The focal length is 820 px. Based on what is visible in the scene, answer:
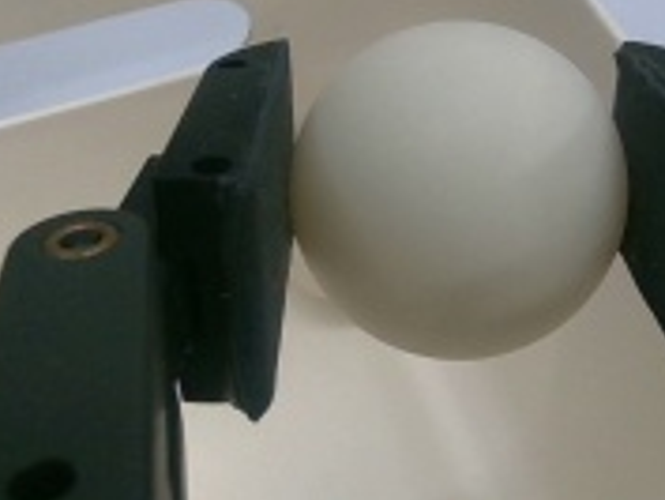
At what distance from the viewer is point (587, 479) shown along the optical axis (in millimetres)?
207

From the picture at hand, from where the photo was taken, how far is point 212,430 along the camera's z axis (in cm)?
25.1

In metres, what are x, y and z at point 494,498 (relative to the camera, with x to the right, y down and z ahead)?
(0.047, 0.071, 0.236)

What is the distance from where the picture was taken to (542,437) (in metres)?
0.225

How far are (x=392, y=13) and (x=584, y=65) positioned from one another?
0.062 metres

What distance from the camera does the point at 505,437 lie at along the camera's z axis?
0.239 meters

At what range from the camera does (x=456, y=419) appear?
24.6cm

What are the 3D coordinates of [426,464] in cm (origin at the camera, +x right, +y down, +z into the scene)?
(2.8, 6.2, 24.4)

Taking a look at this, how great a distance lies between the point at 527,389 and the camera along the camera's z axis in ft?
0.742

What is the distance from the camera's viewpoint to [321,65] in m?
0.209

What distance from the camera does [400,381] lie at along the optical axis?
0.254 meters

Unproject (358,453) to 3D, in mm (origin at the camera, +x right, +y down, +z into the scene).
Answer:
(9, 59, 247)

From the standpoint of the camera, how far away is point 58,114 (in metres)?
0.199
